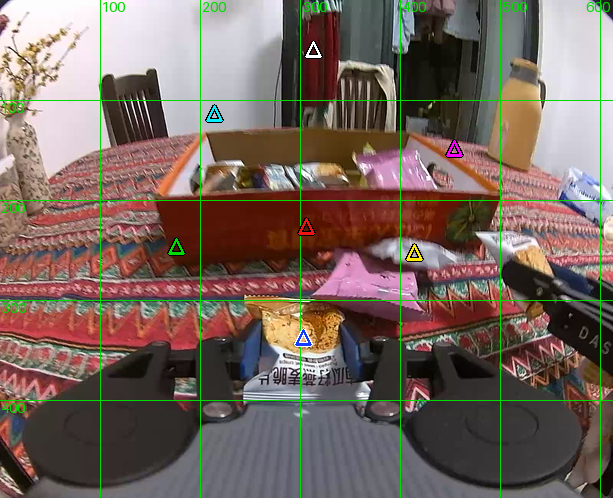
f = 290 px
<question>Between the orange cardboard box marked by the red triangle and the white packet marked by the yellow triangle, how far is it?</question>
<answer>About 0.088 m</answer>
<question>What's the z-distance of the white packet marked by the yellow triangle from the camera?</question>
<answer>About 0.210 m</answer>
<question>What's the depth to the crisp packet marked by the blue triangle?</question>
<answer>About 0.135 m</answer>
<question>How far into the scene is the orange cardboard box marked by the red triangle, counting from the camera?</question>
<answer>About 0.231 m</answer>
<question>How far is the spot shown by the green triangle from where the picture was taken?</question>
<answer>About 0.228 m</answer>
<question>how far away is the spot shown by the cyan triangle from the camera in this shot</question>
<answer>About 1.710 m</answer>
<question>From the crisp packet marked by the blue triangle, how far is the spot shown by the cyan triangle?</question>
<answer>About 1.967 m</answer>
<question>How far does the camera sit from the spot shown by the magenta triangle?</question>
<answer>About 0.650 m</answer>
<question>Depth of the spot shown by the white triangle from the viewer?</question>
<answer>About 1.242 m</answer>
